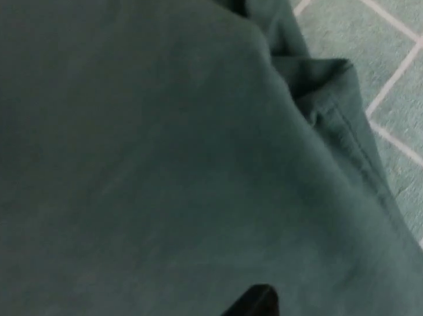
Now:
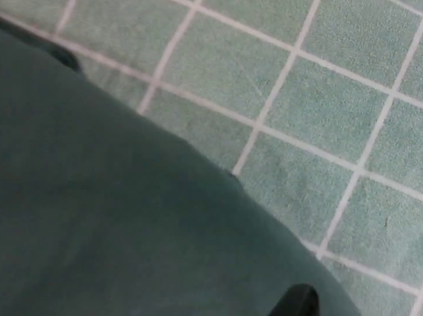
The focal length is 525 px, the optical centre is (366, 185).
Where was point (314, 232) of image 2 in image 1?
out of view
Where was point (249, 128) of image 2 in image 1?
[412, 43]
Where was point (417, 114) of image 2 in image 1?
out of view
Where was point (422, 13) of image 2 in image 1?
out of view
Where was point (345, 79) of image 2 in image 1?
out of view
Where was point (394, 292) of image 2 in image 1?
out of view
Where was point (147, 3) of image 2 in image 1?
out of view
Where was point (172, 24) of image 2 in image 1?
out of view
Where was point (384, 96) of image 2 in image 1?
out of view
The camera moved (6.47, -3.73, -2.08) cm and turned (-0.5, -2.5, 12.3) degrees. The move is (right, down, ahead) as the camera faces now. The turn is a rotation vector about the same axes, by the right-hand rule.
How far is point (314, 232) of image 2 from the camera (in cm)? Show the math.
In image 1: out of view, so can't triangulate
Depth by eye ≈ 22.7 cm
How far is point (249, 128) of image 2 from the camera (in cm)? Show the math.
In image 1: (412, 43)
Lens distortion: small
With the camera's turn undone = (412, 43) rotated by (0.5, 2.5, -12.3) degrees = (403, 29)
Parallax in x = 403 − 249 = 154 px
Pixels from centre = 403 − 366 = 37 px
Depth = (focal length × move right − pixels from centre × move ahead) / parallax = (525 × 6.47 − 37 × (-2.08)) / 154 = (3396.75 − (-76.96)) / 154 = 3473.71 / 154 = 22.6 cm
